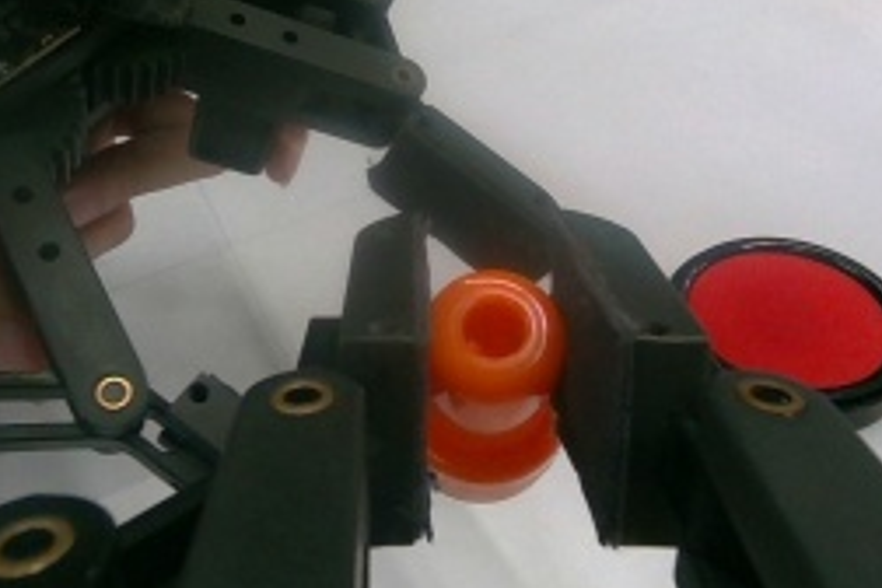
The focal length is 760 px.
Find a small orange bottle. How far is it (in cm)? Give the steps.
Location: (498, 323)
Edges: (492, 499), (500, 272)
Size in the image = √((500 - 492)² + (499 - 272)²) = 227 px
Real size ≈ 2.9 cm
Depth = focal length × real size / size in the image = 760 × 2.9 / 227 = 9.7 cm
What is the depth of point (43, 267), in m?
0.111
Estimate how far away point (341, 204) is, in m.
0.309
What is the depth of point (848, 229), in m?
0.266
